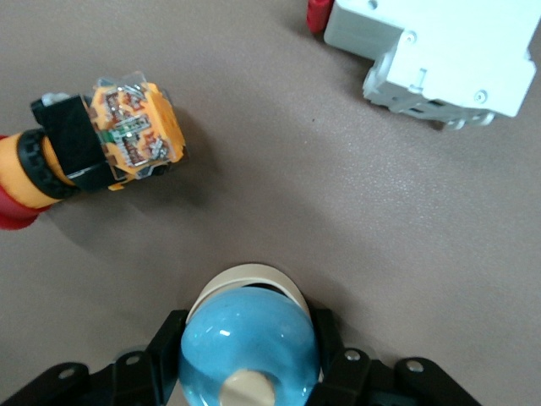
Say which is more distant from the camera: the surface at (322, 243) or the blue bell seen at (245, 338).
The surface at (322, 243)

Guess how far the surface at (286, 280) is from the lens.
14.4 cm

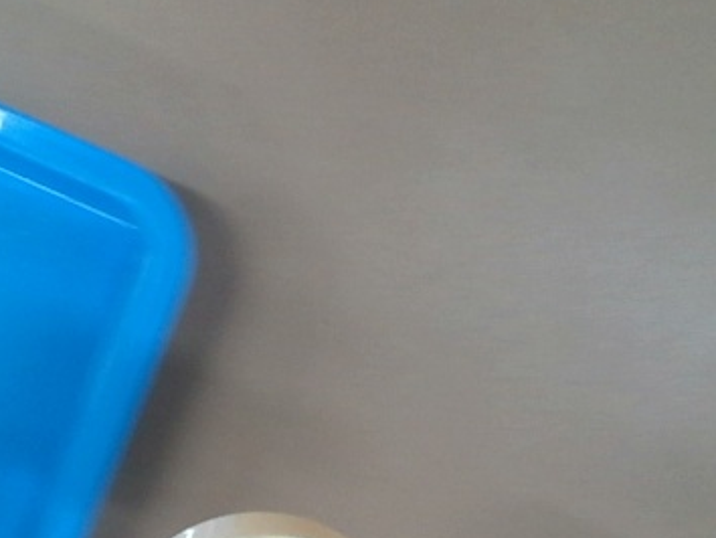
Guess how far the surface at (532, 300) is from the lens.
32.6 cm

